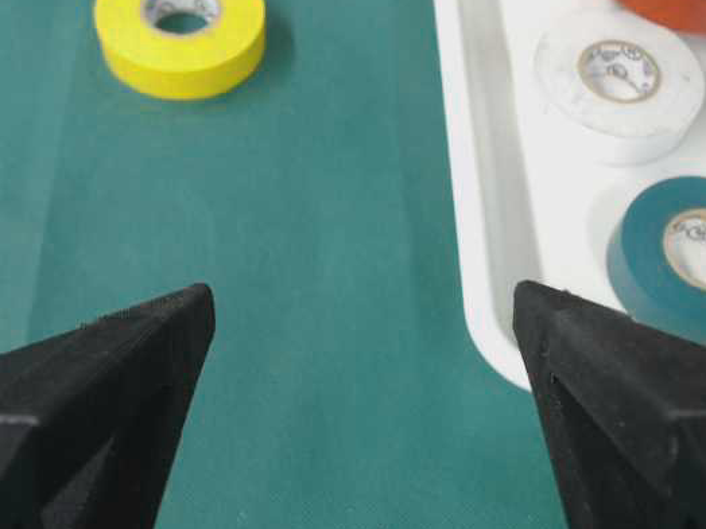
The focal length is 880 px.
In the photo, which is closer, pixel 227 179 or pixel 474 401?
pixel 474 401

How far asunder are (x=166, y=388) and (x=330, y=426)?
18.4cm

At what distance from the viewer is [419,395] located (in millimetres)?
321

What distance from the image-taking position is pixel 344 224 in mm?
357

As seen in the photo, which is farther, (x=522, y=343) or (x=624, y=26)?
(x=624, y=26)

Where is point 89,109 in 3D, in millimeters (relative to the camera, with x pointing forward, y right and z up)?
(377, -112, 66)

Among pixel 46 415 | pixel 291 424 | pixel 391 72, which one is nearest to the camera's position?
pixel 46 415

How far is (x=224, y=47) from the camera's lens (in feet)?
1.24

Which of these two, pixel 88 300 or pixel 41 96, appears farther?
pixel 41 96

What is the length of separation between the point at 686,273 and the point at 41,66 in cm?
28.6

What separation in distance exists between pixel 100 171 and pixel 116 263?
0.04 metres

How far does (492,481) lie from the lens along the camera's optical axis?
30.6cm

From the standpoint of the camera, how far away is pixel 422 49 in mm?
409

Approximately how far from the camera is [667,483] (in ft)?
0.29

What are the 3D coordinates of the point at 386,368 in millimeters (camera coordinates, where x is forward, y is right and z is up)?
(326, 12, -39)

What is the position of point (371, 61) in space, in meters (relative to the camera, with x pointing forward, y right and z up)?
(0.403, 0.008, 0.093)

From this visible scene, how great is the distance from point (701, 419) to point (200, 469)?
0.24 meters

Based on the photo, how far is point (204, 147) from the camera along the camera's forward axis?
371 millimetres

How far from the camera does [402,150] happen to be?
1.240 feet

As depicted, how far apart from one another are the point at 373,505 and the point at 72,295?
13.7 cm

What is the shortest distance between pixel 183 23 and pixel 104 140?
74 millimetres

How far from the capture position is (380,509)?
0.981 ft

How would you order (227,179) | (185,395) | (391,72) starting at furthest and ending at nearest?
(391,72)
(227,179)
(185,395)
